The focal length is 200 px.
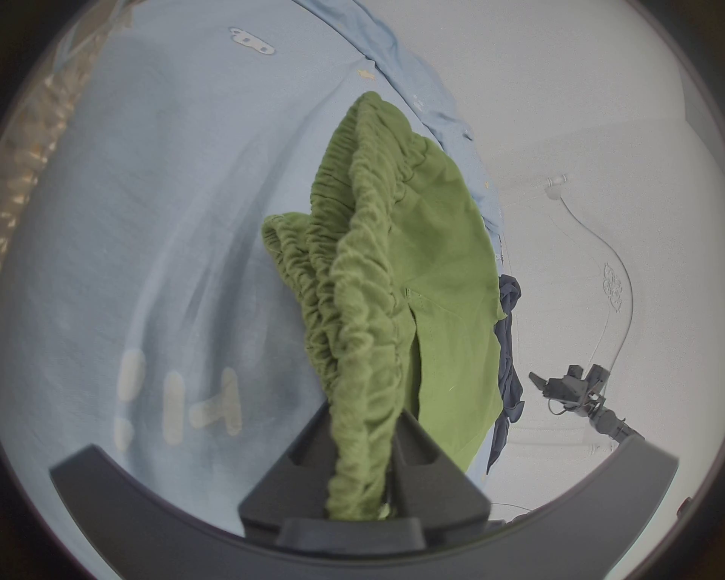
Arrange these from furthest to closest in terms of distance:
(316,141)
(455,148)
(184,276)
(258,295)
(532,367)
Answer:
(532,367)
(455,148)
(316,141)
(258,295)
(184,276)

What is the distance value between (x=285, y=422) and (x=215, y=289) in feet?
0.216

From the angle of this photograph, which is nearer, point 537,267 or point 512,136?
point 537,267

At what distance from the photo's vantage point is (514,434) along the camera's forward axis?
0.612 m

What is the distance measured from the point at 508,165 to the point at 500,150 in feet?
0.599

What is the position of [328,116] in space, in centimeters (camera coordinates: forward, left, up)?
(12.6, 2.8, 14.2)

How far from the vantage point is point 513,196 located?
97.3cm

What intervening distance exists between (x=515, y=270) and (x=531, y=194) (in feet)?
1.724

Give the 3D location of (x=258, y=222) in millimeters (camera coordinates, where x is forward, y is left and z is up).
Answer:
(81, 48, 32)

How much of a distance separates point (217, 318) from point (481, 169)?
2.465 feet

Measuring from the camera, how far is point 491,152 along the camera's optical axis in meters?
1.196

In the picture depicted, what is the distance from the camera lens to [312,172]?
10.8cm

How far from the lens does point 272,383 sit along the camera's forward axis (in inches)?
2.97

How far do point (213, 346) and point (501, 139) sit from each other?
1.915m

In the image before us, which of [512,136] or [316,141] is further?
[512,136]

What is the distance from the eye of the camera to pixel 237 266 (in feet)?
0.237

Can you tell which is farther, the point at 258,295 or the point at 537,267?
the point at 537,267

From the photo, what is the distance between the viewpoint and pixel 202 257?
62 millimetres

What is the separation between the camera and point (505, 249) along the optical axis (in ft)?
3.114

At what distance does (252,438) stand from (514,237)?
1306 mm

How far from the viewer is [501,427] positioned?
0.440 metres

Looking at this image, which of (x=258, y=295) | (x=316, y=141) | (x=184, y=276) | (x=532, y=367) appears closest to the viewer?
(x=184, y=276)

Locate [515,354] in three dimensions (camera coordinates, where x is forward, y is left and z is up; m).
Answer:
(0.762, -0.729, -0.302)
